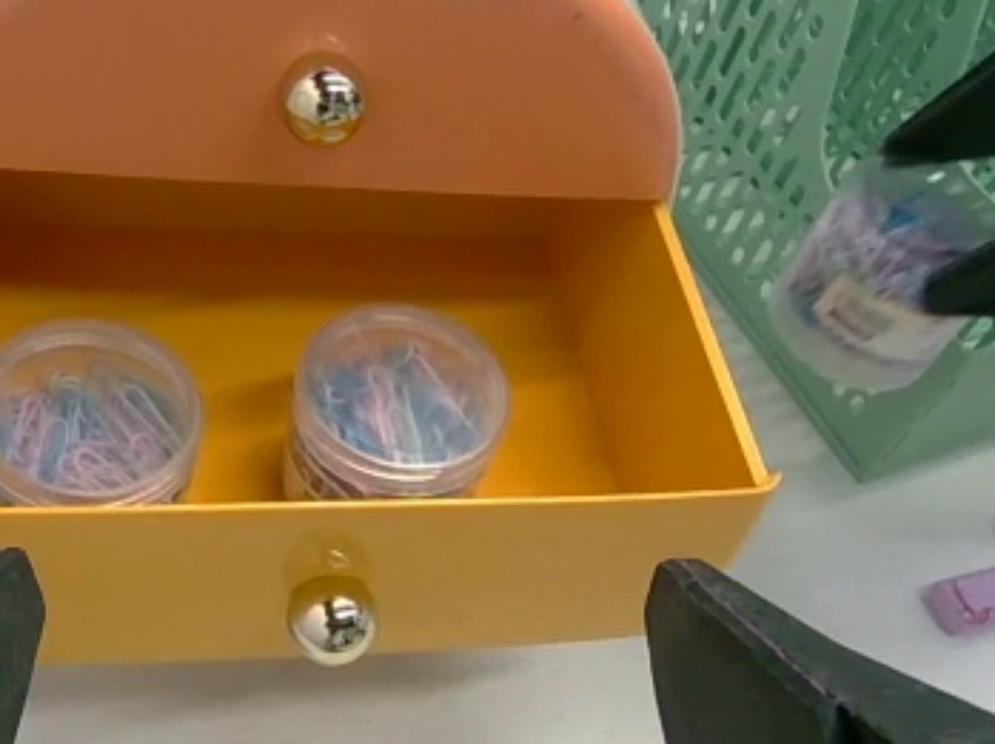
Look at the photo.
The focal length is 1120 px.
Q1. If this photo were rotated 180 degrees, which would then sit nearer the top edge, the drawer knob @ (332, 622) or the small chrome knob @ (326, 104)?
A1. the drawer knob

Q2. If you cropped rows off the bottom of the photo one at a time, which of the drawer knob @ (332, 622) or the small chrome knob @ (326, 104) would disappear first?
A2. the drawer knob

